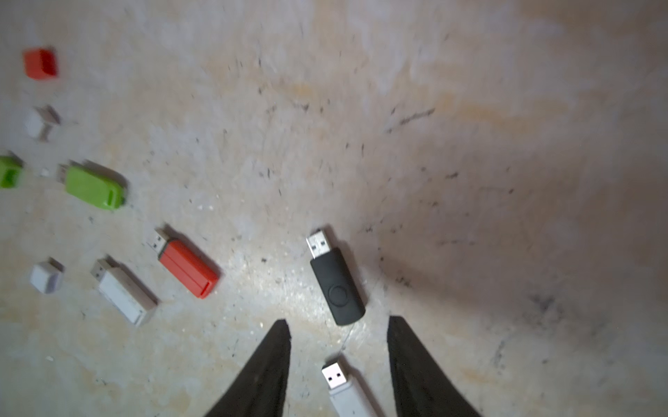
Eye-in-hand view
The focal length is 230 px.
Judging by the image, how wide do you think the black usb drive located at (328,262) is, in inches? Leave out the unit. 0.7
